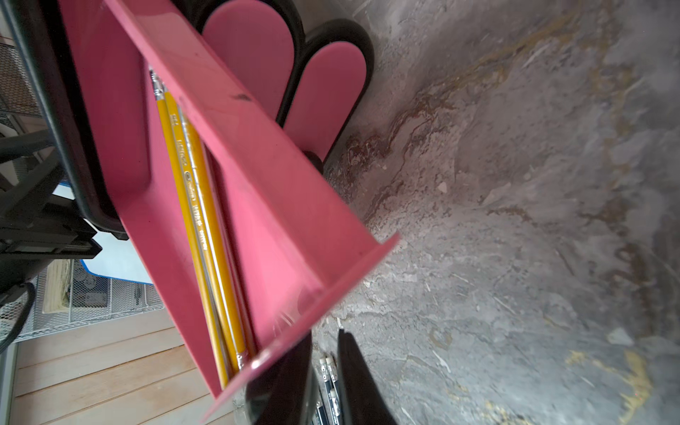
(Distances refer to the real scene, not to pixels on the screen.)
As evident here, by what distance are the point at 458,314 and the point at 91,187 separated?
252 mm

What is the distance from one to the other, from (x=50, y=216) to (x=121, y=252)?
0.979 feet

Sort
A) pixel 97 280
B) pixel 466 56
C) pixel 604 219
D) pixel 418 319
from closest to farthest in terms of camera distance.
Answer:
1. pixel 604 219
2. pixel 466 56
3. pixel 418 319
4. pixel 97 280

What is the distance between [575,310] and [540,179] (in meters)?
0.053

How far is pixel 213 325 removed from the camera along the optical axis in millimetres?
142

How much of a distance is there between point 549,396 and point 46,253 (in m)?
0.364

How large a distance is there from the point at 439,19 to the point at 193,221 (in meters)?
0.175

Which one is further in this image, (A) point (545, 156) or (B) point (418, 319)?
(B) point (418, 319)

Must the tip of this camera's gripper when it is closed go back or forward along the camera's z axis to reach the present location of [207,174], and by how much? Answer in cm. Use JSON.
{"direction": "forward", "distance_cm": 2.0}

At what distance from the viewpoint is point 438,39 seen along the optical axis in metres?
0.140

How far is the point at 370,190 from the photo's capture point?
0.193m

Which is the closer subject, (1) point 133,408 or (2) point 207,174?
(2) point 207,174

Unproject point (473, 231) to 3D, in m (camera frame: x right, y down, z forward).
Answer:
(0.081, 0.011, 0.130)

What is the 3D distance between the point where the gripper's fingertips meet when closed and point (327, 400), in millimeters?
215

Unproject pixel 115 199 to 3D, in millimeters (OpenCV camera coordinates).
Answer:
(-170, -8, 192)

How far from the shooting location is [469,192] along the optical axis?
0.131 m

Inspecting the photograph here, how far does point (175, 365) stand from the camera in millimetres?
650

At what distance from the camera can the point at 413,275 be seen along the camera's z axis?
0.535 feet

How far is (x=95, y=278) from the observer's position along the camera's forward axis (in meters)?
0.574

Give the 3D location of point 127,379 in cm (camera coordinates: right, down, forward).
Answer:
(-49.8, 39.7, 59.5)

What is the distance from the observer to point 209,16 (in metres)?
0.096

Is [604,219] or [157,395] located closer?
[604,219]

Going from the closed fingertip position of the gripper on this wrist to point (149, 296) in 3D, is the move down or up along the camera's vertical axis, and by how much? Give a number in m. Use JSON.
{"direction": "down", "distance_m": 0.168}

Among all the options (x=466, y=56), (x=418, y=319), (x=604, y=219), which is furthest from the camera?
(x=418, y=319)

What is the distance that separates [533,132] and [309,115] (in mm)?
122

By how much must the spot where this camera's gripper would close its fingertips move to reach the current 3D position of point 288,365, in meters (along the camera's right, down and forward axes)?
(-0.012, -0.006, -0.022)

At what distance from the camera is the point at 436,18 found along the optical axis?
0.460 feet
